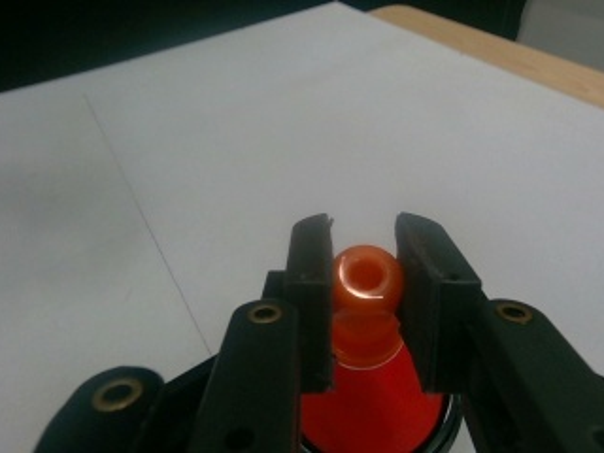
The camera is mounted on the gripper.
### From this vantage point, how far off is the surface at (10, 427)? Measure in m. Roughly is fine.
0.16 m or so.

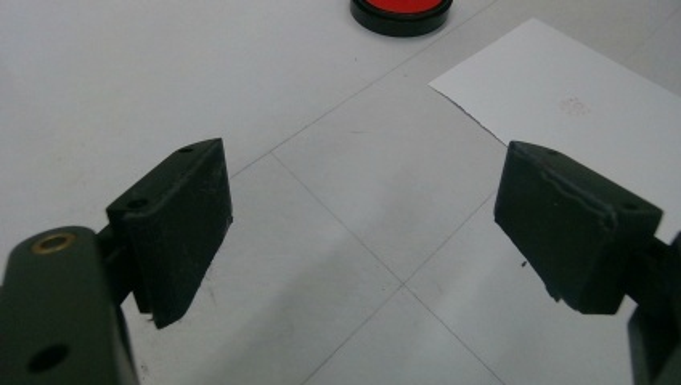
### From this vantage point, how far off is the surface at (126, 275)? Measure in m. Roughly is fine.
0.07 m or so.

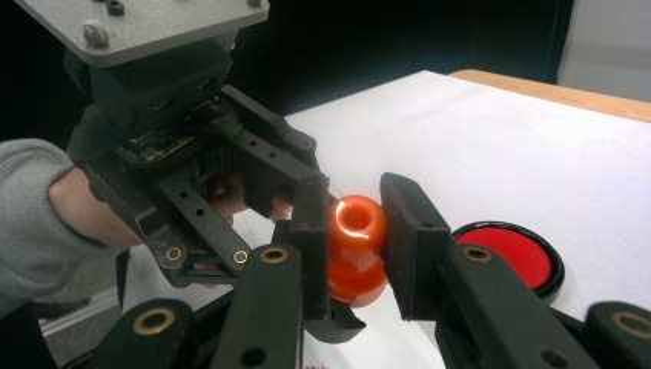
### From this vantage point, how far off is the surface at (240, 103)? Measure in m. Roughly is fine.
0.15 m or so.

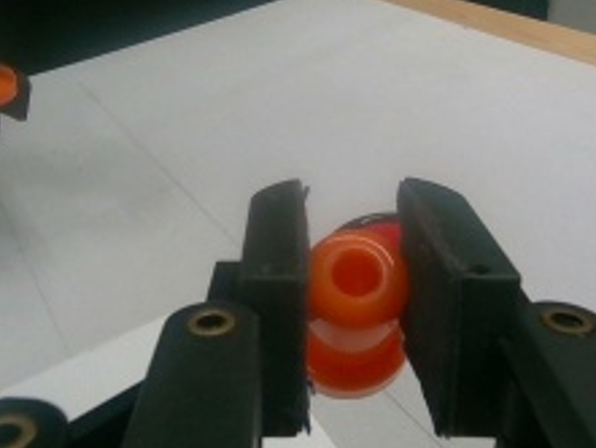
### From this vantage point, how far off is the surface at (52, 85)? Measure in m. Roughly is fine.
0.48 m or so.

